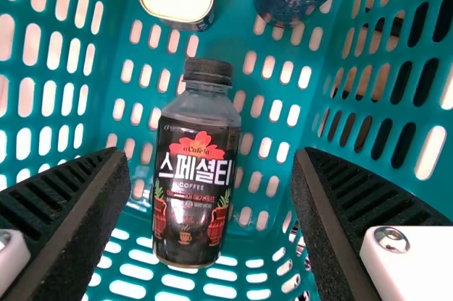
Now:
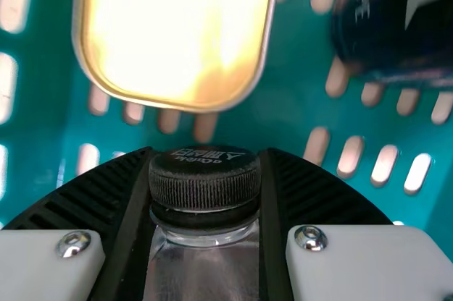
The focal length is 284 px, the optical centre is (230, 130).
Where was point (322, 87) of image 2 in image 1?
[251, 29]
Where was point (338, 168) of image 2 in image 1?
[262, 74]
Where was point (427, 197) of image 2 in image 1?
[310, 90]
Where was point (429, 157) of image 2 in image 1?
[310, 68]
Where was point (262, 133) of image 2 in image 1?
[221, 54]
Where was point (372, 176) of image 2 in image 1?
[280, 79]
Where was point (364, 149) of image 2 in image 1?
[275, 63]
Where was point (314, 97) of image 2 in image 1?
[247, 35]
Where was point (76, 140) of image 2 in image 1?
[121, 58]
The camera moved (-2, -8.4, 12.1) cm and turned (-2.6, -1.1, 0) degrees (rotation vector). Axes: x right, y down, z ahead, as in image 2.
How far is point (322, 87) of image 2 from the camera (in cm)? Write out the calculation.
Match in image 1: (251, 29)
Lens distortion: small
Without the rotation = (251, 29) rotated by (2.6, 1.1, 0) degrees = (257, 14)
Shift in y = 14 − 87 = -73 px
Pixels from centre = 14 − 130 = -116 px
Depth = (focal length × move down − pixels from centre × move ahead) ÷ shift = (284 × (-8.4) − (-116) × 12.1) ÷ (-73) = (-2385.6 − (-1403.6)) ÷ (-73) = -982 ÷ (-73) = 13.5 cm
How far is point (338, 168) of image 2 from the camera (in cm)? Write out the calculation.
Match in image 1: (262, 74)
Lens distortion: small
Without the rotation = (262, 74) rotated by (2.6, 1.1, 0) degrees = (268, 60)
Shift in y = 60 − 168 = -108 px
Pixels from centre = 60 − 130 = -70 px
Depth = (focal length × move down − pixels from centre × move ahead) ÷ shift = (284 × (-8.4) − (-70) × 12.1) ÷ (-108) = (-2385.6 − (-847)) ÷ (-108) = -1538.6 ÷ (-108) = 14.2 cm
